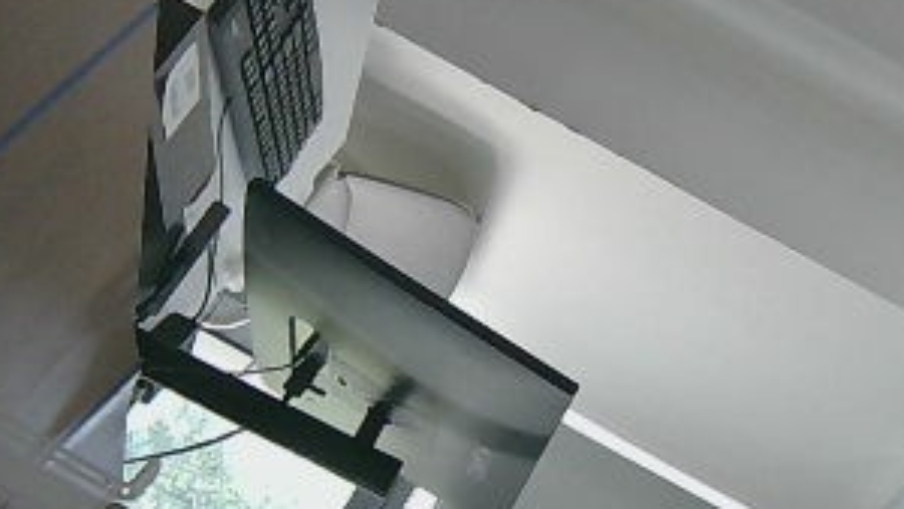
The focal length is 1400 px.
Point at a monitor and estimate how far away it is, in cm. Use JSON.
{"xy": [378, 353], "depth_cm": 125.8}
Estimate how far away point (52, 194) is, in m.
0.874
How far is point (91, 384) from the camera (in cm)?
112.5
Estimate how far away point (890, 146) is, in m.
2.677
